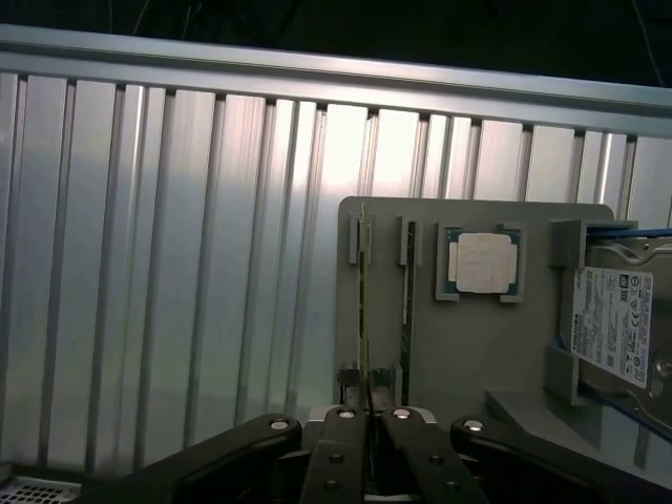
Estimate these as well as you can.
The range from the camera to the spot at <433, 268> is 307 millimetres.
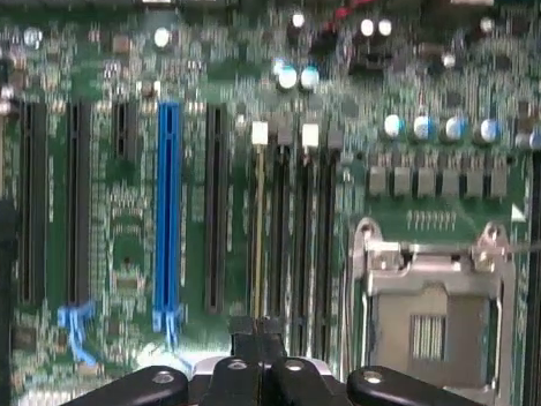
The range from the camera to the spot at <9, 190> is 196 millimetres.
